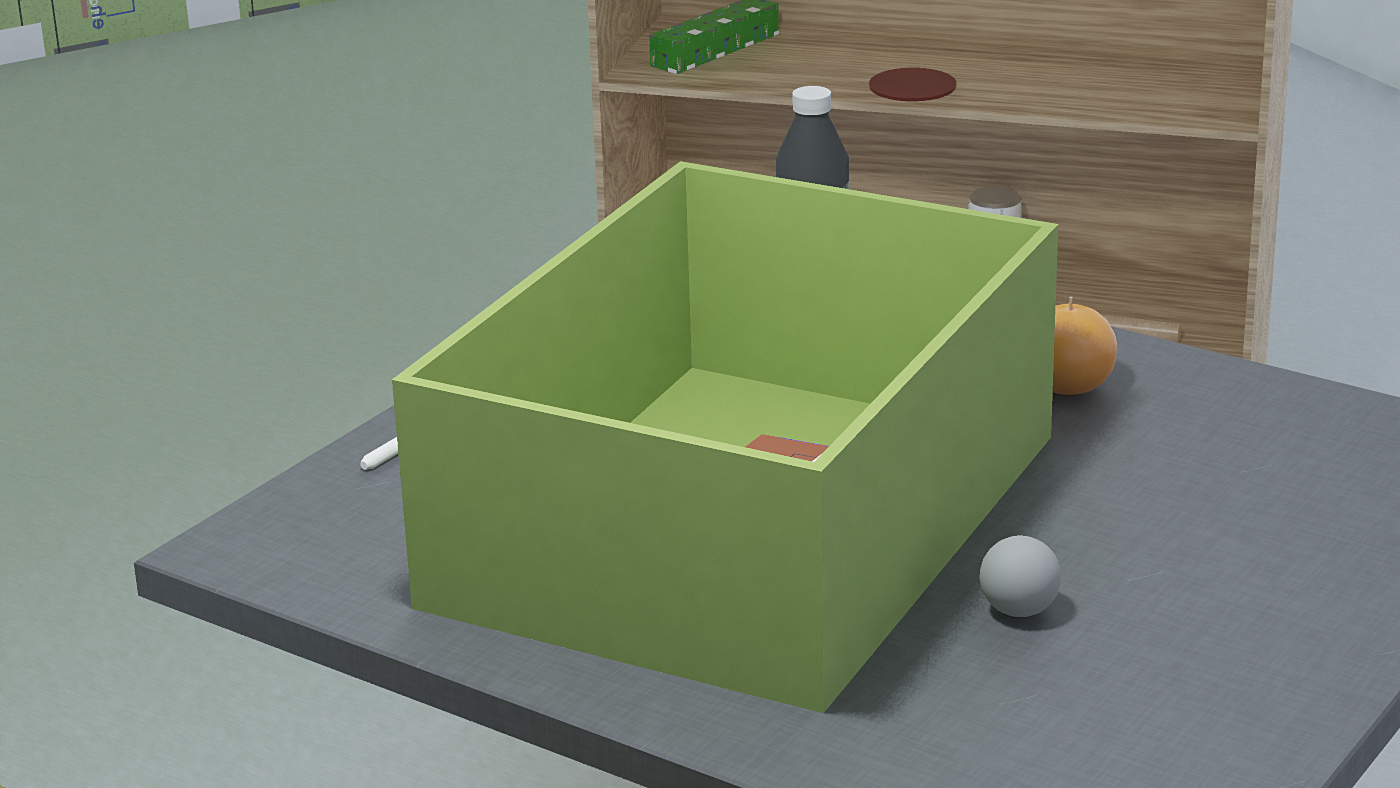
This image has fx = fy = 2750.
What's the minimum gripper opening that fits around the ball?

approximately 0.05 meters

